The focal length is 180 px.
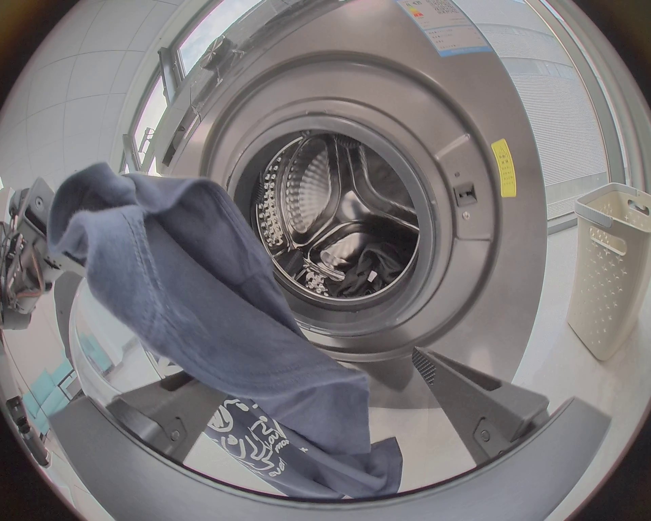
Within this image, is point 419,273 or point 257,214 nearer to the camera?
point 419,273

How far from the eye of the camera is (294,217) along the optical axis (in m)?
0.57

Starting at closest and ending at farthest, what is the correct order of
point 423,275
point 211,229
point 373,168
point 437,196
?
point 211,229, point 437,196, point 423,275, point 373,168

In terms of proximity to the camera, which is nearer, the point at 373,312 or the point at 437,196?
the point at 437,196

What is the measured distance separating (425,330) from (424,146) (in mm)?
234

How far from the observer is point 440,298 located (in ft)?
0.64

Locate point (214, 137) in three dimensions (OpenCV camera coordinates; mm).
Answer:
(-171, -189, 208)

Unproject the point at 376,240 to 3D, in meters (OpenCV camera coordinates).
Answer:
(0.144, -0.055, 0.484)

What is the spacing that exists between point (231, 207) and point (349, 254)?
0.46 m

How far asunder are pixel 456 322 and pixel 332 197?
41.3 cm

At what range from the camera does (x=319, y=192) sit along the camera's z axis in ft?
1.63

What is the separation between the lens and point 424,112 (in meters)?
0.12

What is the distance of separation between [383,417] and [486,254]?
0.45 meters

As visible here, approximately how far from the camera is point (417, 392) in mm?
283

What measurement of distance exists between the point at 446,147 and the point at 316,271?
0.52 m

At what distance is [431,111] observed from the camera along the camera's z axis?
118 millimetres

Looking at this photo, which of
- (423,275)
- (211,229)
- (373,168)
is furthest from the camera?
(373,168)

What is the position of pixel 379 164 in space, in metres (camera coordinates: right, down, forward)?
(0.140, -0.246, 0.409)

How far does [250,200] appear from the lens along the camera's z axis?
0.934 ft

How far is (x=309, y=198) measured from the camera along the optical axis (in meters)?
0.52

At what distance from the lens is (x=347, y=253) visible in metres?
0.56

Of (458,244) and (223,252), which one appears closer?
(223,252)

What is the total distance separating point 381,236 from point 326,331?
0.31m
